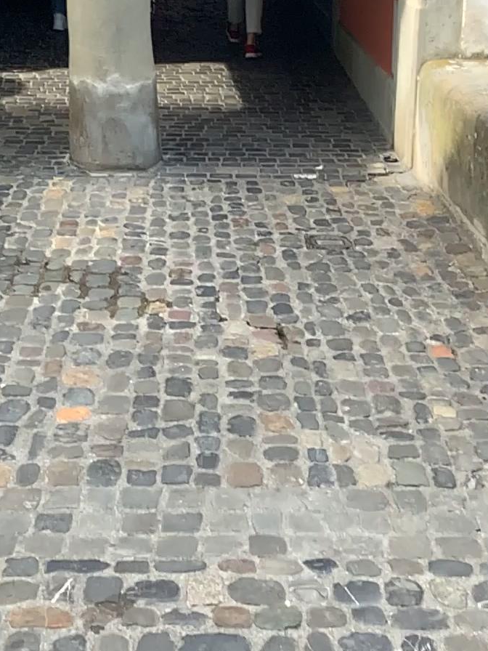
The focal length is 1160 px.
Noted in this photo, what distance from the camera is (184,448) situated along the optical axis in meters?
3.20

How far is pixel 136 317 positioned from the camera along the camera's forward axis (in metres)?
4.00

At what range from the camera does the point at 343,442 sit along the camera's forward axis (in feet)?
10.7

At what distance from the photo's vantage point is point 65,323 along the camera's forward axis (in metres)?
3.95

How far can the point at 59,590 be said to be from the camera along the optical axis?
102 inches

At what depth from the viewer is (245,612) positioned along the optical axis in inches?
99.6

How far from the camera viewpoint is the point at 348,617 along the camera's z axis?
253 cm

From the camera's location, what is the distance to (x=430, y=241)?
15.7 feet
